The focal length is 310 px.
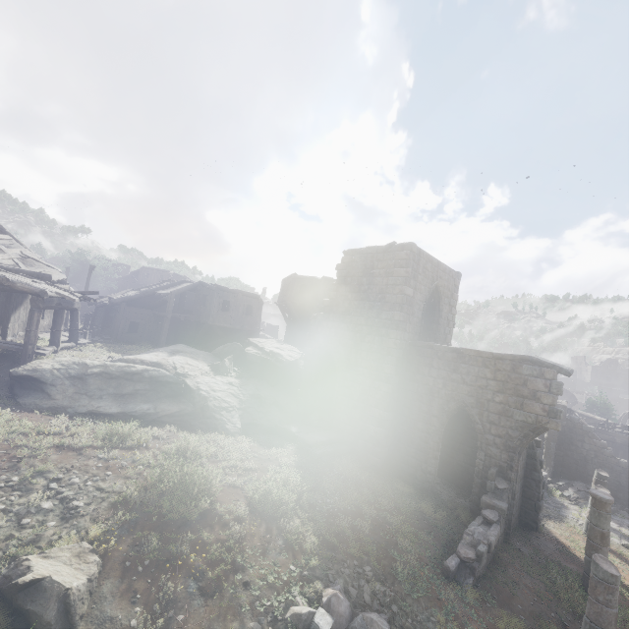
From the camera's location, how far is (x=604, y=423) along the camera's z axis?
88.9 ft

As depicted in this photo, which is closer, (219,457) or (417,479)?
(219,457)

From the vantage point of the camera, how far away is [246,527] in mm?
7840

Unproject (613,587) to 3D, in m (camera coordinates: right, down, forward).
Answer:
(6.78, 6.18, 7.13)

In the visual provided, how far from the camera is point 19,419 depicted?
10.3 metres

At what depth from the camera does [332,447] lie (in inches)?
576

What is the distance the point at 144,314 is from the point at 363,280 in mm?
18614

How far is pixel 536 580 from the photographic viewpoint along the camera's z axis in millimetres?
9688

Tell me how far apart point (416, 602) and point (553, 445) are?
20.8 m

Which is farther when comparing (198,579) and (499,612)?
(499,612)

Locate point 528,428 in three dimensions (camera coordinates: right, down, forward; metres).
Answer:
(7.73, 4.14, 11.37)

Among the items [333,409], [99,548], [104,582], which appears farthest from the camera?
[333,409]

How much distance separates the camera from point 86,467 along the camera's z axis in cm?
845

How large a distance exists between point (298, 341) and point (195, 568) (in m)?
26.4

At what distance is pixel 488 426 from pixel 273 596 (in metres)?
9.65

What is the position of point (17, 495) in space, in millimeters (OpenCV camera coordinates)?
(-6706, 4090, 7094)

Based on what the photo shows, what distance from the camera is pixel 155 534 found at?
696 cm

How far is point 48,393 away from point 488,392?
1702 centimetres

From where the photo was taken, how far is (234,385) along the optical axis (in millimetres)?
16453

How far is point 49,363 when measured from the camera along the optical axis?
1280 centimetres

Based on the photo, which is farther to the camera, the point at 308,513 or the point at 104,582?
the point at 308,513

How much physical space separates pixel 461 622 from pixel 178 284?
87.8 feet

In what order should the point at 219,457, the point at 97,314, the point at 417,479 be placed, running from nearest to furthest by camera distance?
the point at 219,457 < the point at 417,479 < the point at 97,314
